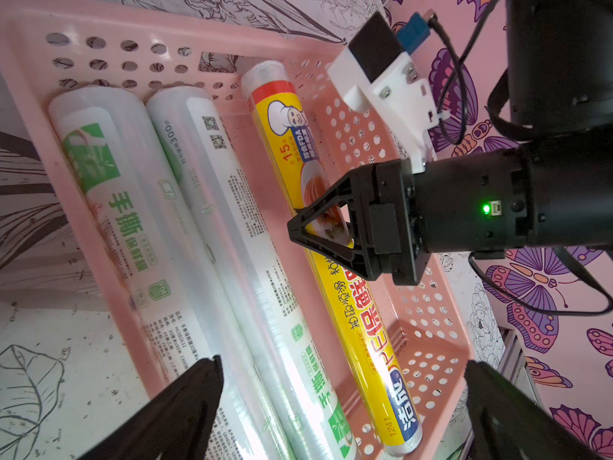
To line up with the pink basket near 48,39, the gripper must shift left.
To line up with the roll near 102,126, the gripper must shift left.
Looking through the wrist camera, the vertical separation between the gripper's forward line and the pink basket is 0.107 m up.
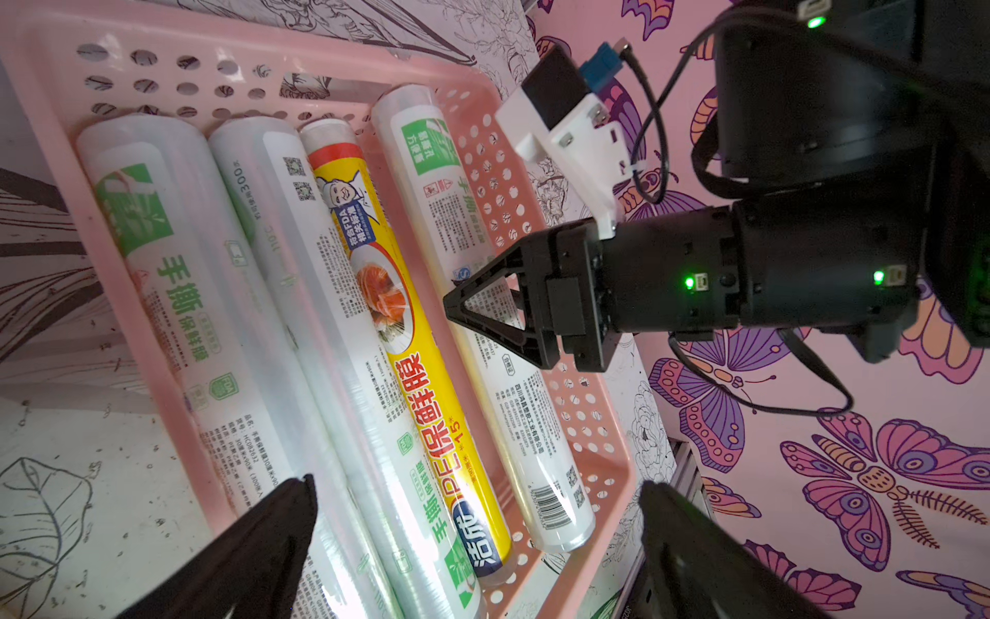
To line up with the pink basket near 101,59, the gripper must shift left.
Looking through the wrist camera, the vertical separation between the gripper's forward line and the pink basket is 0.107 m up.
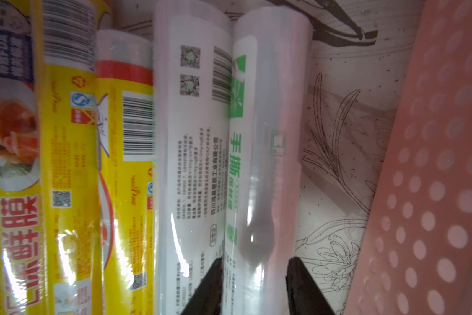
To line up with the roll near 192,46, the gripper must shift left.
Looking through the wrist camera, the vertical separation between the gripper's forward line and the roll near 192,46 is 0.095 m up.
